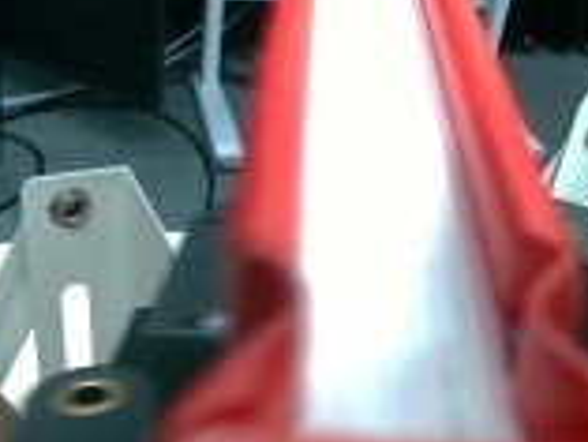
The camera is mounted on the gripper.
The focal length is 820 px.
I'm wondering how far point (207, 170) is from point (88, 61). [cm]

37.2cm

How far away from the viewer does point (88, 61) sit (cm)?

181.1cm

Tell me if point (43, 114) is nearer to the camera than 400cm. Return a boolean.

true

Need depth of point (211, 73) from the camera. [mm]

1975mm

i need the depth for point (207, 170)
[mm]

1739mm

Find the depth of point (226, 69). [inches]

87.5in

